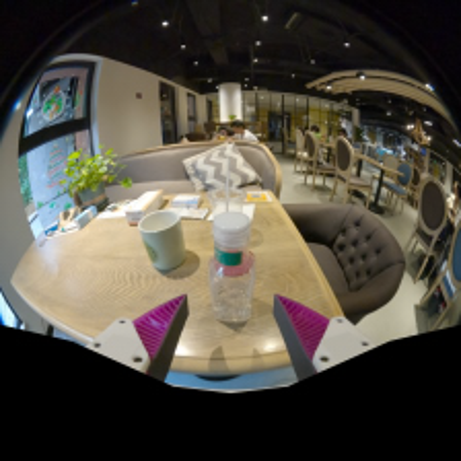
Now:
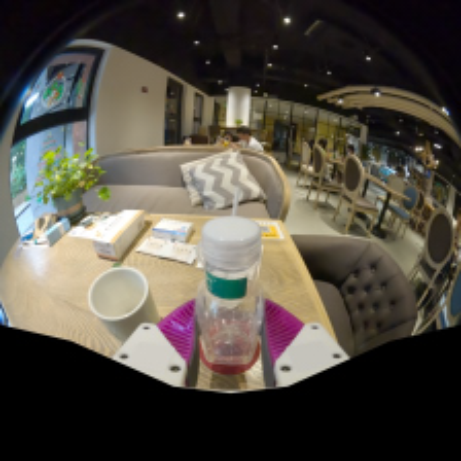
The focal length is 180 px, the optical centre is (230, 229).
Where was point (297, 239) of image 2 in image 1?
[287, 208]
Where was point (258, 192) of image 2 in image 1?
[254, 176]
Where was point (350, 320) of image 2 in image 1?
[344, 273]
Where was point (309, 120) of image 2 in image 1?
[301, 108]
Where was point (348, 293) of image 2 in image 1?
[339, 250]
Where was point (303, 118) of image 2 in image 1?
[295, 107]
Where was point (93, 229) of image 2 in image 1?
[120, 210]
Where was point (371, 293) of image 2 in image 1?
[358, 247]
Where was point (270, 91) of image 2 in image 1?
[260, 84]
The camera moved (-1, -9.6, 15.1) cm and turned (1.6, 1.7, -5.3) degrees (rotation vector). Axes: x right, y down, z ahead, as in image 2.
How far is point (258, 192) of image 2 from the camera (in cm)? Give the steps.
Same point in image 1: (254, 176)
Lens distortion: small
Without the rotation = (254, 176) rotated by (-1.6, -1.7, 5.3) degrees = (253, 184)
Disparity in y = 184 − 192 = -8 px, too small to triangulate
Estimated depth ≈ 117.1 cm
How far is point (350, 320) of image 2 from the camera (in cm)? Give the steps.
Same point in image 1: (344, 273)
Lens distortion: too large to triangulate
Estimated depth ≈ 50.9 cm
